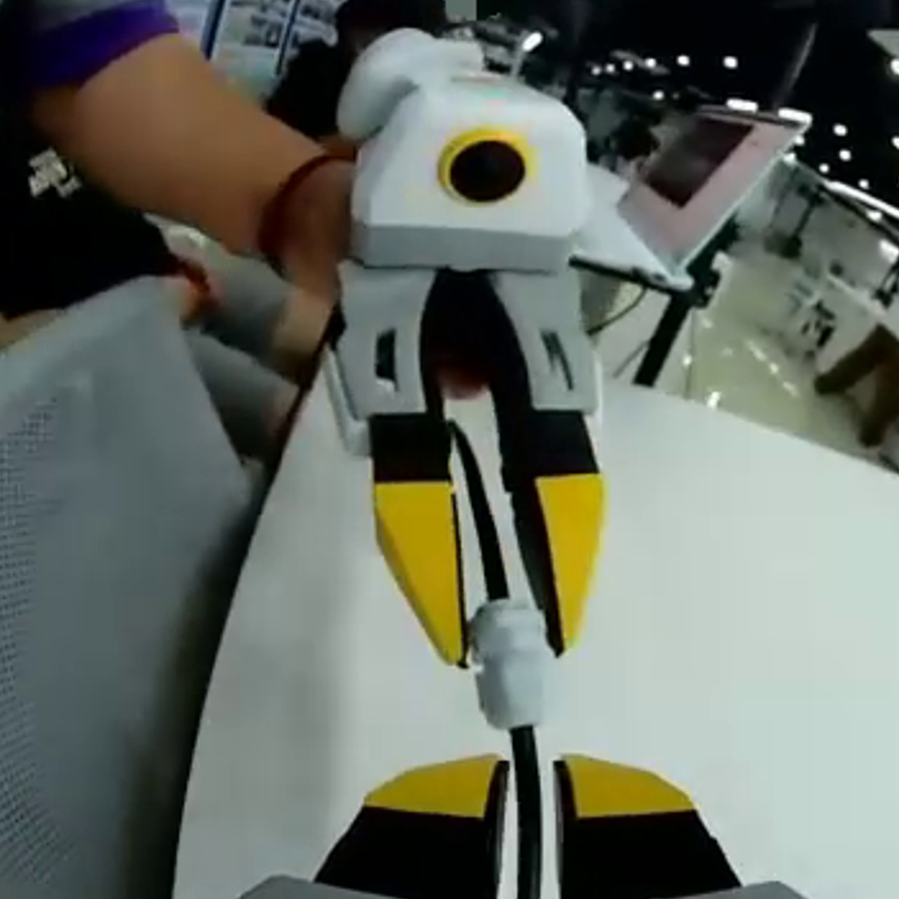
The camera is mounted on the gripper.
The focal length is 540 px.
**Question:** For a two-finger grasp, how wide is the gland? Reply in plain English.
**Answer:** Approximately 0.8 inches.

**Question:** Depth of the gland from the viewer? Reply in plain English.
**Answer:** About 5.2 inches.

